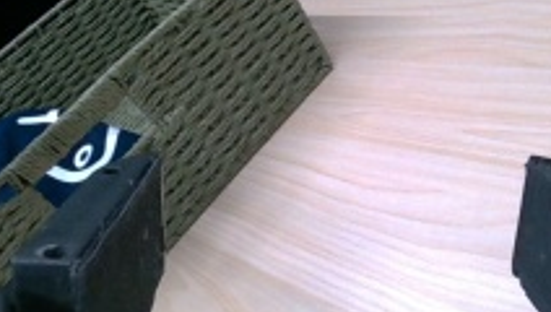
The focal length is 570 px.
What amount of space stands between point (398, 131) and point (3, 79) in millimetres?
387

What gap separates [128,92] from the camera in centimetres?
35.7

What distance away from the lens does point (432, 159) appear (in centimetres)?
33.8

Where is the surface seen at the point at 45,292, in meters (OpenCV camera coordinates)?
(-0.027, 0.016, 0.067)

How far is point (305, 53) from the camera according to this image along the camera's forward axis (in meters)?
0.444

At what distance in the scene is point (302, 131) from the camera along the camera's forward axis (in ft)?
1.394

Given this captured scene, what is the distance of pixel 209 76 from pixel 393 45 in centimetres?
15.4

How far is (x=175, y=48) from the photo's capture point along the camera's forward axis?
37.5 cm

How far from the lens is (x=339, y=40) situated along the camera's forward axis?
0.496 metres

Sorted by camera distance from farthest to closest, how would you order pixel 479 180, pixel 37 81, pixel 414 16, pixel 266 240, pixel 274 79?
pixel 37 81
pixel 414 16
pixel 274 79
pixel 266 240
pixel 479 180

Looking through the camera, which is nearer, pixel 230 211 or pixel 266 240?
pixel 266 240

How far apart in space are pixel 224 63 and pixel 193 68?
2.6 cm

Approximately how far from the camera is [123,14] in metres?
0.606

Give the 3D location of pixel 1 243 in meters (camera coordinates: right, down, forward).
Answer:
(-0.156, 0.049, 0.323)

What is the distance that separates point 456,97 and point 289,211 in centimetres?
13.2

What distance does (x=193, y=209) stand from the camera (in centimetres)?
40.2

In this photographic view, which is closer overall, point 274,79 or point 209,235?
point 209,235

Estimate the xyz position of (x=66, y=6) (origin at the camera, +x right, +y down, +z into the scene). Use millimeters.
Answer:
(-211, -151, 570)

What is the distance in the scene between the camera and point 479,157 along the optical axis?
12.69 inches

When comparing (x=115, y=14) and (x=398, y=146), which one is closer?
(x=398, y=146)

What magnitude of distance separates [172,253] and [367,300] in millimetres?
158

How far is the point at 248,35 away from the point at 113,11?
252 mm

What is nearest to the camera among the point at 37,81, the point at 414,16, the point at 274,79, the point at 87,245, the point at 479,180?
the point at 87,245
